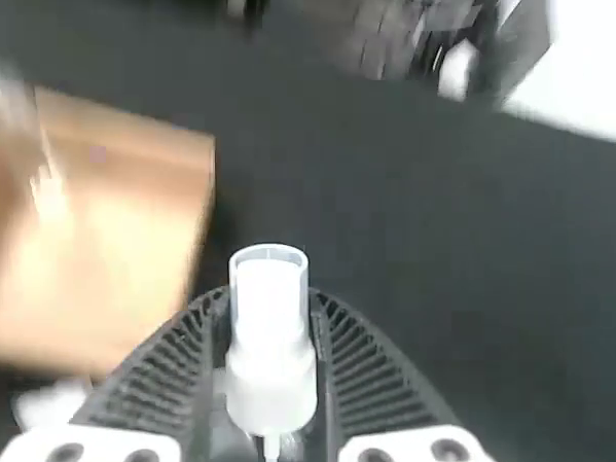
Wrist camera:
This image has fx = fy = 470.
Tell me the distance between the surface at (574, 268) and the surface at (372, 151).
18.4 centimeters
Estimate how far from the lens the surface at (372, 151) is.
39.3 centimeters
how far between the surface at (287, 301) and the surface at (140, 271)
23.8 centimeters
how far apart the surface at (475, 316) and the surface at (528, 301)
4.5 centimeters
